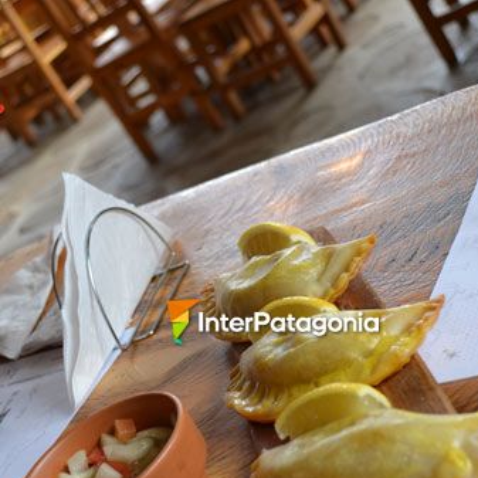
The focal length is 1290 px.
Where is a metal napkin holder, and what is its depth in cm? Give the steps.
Location: (149, 291)
Edges: (60, 233), (165, 312)
Apparent size = √((165 − 60)² + (312 − 233)²) = 131 px
True size ≈ 9.3 cm
Depth = focal length × true size / apparent size = 1290 × 9.3 / 131 = 91.6 cm
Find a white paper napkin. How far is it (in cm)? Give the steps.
Location: (109, 273)
Edges: (75, 406), (112, 199)
Apparent size = √((112 − 75)² + (406 − 199)²) = 210 px
True size ≈ 13.9 cm
Depth = focal length × true size / apparent size = 1290 × 13.9 / 210 = 85.4 cm
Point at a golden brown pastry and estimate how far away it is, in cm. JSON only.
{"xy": [368, 470], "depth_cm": 56.7}
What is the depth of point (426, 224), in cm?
77.3
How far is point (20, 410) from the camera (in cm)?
83.4
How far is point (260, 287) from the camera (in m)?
0.724
